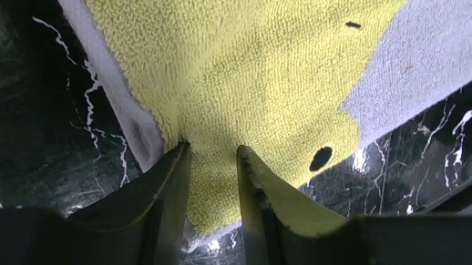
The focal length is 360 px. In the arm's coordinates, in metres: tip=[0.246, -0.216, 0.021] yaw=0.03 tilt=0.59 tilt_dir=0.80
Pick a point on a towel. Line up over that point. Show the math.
Towel: at (285, 22)
Where the gripper would land: (210, 155)
Error right in the image: about 0.026 m
Error up in the image: about 0.055 m
Image right, in the arm's axes = (cos(yaw), sin(yaw)) = (cos(0.03), sin(0.03)) = (1.000, 0.030)
Image up, in the arm's axes = (-sin(yaw), cos(yaw)) = (-0.030, 1.000)
Move = error right * image right + error up * image up = 0.026 * (1.000, 0.030) + 0.055 * (-0.030, 1.000) = (0.024, 0.056) m
Goal = tip + move = (0.246, -0.216) + (0.024, 0.056) = (0.270, -0.160) m
Distance to move = sqrt(0.024^2 + 0.056^2) = 0.061 m
Lined up already (within 0.02 m)? 0.061 >= 0.02, so no
